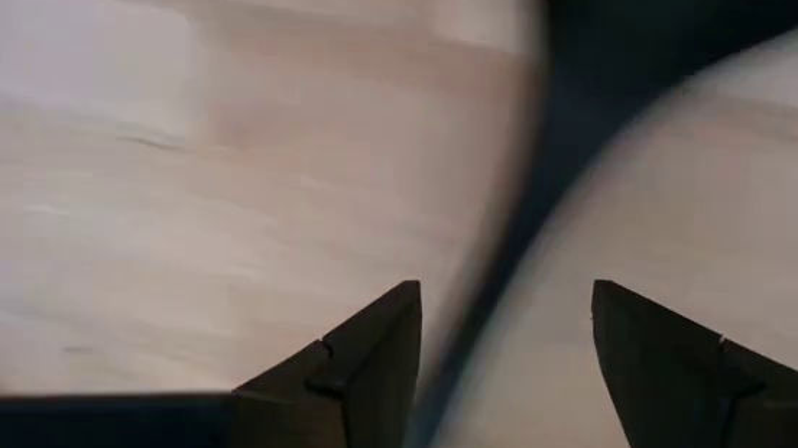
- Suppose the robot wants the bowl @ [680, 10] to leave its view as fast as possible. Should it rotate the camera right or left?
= left
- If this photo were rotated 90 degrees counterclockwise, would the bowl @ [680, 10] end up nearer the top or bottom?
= top
